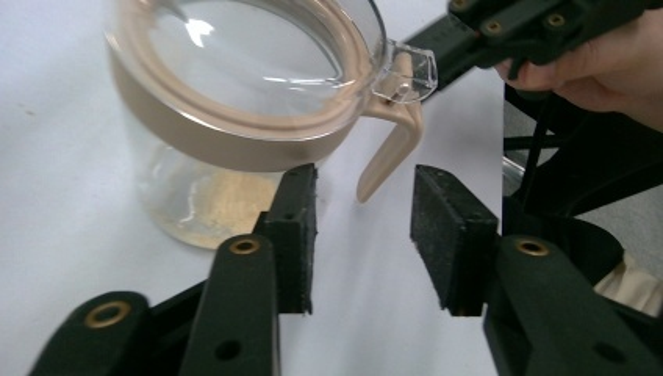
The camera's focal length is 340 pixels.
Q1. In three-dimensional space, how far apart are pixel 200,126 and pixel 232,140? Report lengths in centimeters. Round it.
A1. 1 cm

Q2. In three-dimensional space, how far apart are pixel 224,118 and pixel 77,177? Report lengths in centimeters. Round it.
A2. 11 cm

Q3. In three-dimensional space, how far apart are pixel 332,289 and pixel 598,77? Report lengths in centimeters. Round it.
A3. 19 cm

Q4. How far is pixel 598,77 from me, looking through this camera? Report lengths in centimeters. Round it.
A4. 20 cm

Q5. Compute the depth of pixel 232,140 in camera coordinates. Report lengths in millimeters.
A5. 94 mm

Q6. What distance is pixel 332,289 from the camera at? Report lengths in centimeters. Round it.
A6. 17 cm

